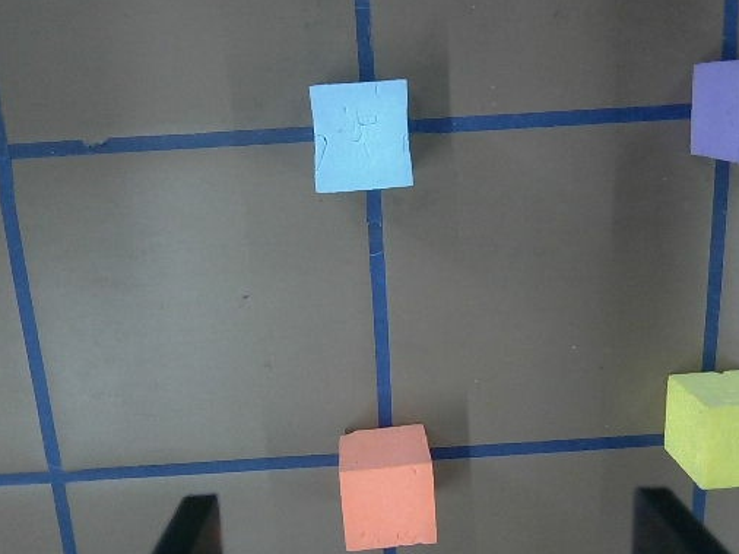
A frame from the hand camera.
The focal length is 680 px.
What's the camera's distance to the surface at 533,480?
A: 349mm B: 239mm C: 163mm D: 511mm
D
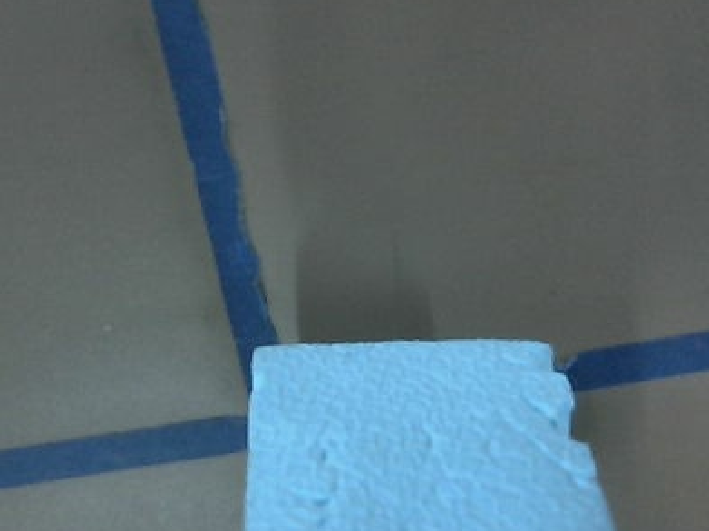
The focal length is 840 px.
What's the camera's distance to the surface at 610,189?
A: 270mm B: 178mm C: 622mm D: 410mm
B
